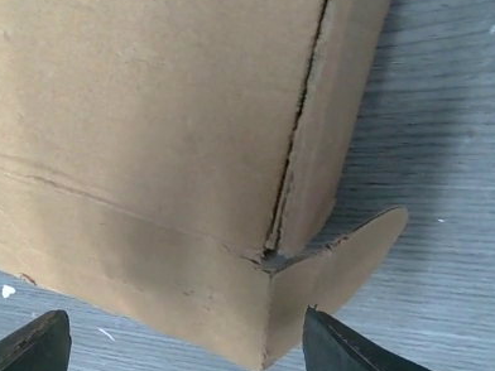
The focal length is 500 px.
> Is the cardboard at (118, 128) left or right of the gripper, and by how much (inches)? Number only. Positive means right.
-0.7
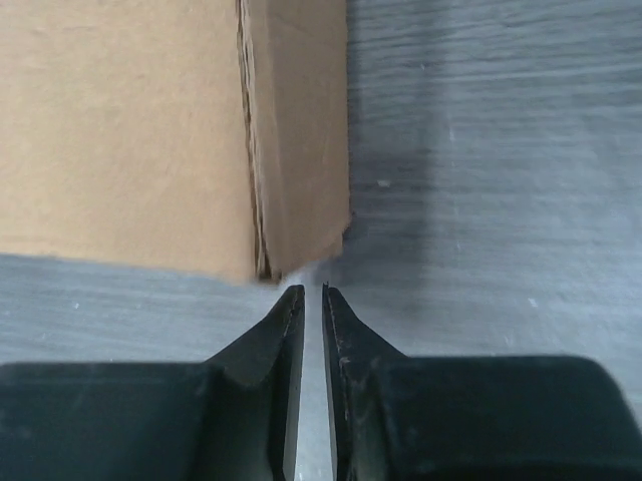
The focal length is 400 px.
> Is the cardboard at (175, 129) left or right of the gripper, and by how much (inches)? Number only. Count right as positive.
-1.3
